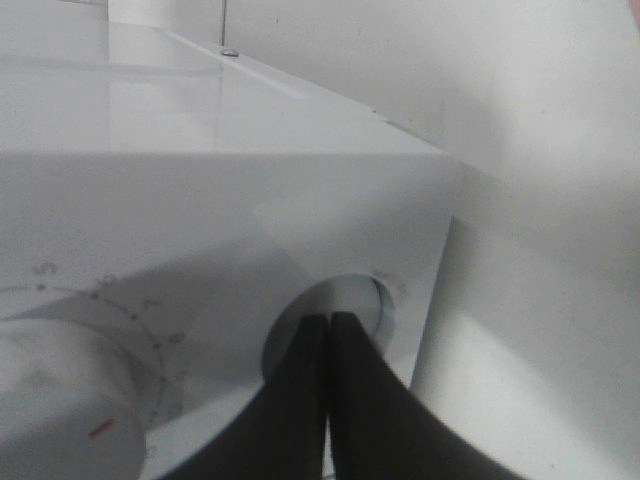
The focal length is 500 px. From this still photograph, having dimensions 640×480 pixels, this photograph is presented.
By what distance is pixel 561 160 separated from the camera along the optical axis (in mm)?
114

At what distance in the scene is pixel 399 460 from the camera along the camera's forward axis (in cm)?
6.5

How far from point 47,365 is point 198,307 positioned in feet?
0.089

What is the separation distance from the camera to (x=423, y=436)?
0.070m

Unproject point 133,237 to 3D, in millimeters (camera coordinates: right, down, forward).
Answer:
(-31, 3, 84)

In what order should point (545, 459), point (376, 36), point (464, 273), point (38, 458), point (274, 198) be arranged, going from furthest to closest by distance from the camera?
point (376, 36) > point (464, 273) > point (545, 459) > point (274, 198) > point (38, 458)

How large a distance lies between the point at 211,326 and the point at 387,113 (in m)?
0.106

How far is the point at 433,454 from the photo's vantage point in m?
0.066

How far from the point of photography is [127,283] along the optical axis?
0.087m

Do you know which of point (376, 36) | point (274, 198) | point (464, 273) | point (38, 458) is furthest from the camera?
point (376, 36)

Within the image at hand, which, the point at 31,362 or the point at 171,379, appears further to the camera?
the point at 171,379

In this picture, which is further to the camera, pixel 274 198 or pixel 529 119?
pixel 529 119

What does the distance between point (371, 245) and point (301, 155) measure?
0.027m

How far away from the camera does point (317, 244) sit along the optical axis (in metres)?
0.104

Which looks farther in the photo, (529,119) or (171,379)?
(529,119)

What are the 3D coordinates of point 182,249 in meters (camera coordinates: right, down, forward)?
(-0.024, 0.005, 0.089)

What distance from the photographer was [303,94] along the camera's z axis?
0.575 ft

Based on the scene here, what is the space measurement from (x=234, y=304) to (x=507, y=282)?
0.231 ft

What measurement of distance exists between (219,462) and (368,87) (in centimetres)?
14.8

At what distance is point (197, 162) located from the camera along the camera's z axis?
0.086m

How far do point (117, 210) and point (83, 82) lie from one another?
6.1 cm

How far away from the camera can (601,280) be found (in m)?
0.105

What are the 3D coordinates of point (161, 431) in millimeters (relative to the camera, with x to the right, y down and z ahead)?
(-32, 42, 101)
